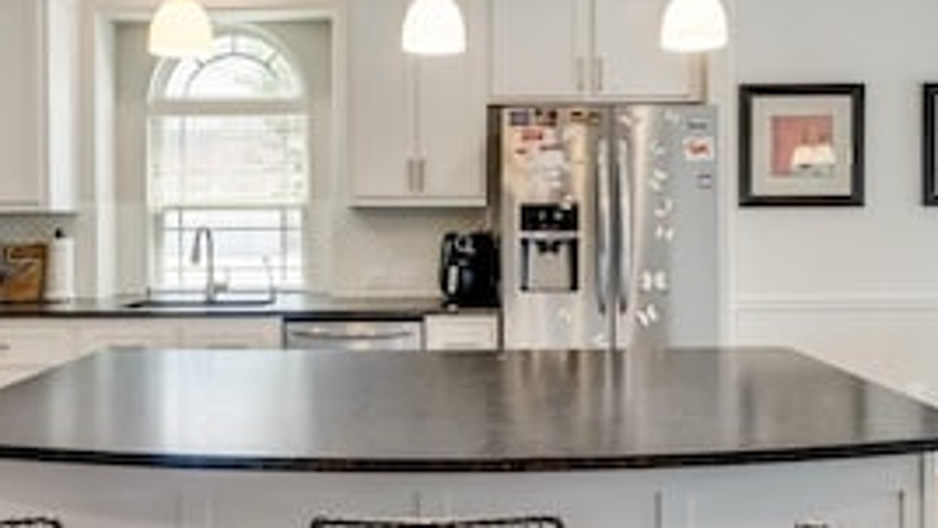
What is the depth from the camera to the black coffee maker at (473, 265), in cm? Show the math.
Edge pixels: (470, 230), (469, 309)
True size across the line of sight ≈ 36.2 cm
Apparent size = √((470 - 469)² + (309 - 230)²) = 79 px
Focal length ≈ 970 px
Distance = focal length · true size / apparent size = 970 · 36.2 / 79 = 444.5 cm
